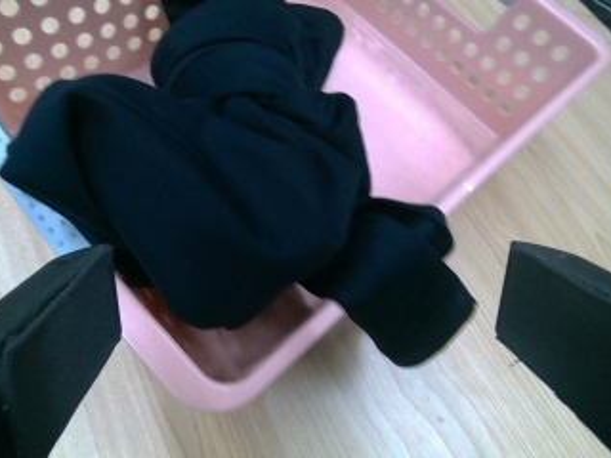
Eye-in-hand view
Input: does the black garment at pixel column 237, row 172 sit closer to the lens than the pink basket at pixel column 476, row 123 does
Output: yes
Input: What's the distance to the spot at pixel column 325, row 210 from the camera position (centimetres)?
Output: roughly 14.0cm
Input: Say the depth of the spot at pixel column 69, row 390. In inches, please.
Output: roughly 2.6in
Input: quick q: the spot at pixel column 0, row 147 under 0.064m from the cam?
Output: no
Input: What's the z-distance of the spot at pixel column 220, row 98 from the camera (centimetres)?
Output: roughly 17.0cm
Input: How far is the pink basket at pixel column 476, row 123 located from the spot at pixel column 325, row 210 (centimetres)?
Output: roughly 22.9cm
